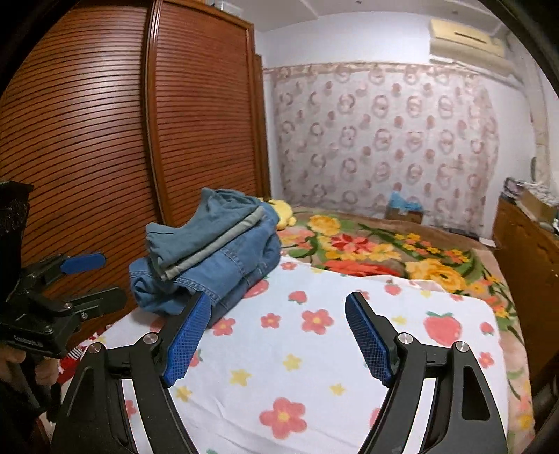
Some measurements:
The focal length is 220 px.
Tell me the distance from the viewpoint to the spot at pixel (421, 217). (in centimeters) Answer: 154.6 centimeters from the camera.
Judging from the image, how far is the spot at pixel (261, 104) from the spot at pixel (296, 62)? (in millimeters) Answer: Roughly 1191 millimeters.
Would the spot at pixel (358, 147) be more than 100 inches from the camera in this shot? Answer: nope
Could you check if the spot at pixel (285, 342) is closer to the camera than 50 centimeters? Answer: yep
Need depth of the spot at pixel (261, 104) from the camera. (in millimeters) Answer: It's 1204 millimeters away.
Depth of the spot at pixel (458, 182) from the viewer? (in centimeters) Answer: 139.5 centimeters, roughly.
